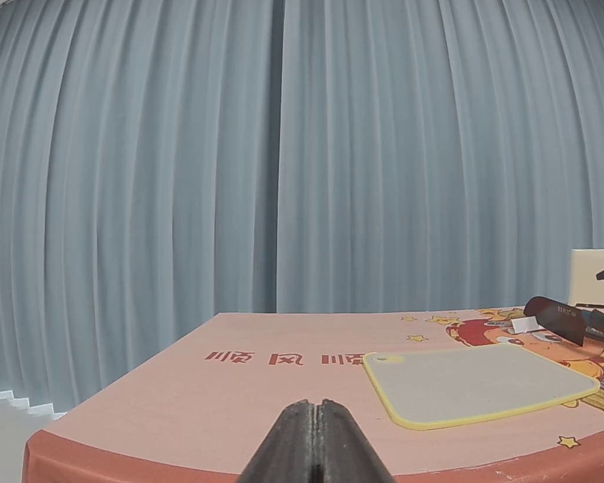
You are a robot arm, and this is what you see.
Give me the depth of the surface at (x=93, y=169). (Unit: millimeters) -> Approx. 1300 millimeters
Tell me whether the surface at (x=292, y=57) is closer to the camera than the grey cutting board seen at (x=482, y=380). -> No
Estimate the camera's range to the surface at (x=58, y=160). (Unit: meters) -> Approx. 1.312 meters
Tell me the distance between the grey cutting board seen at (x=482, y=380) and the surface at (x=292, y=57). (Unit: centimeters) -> Approx. 139.6 centimeters
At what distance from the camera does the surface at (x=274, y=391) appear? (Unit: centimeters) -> Approx. 31.0 centimeters
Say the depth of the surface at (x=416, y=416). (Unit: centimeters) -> Approx. 24.1 centimeters
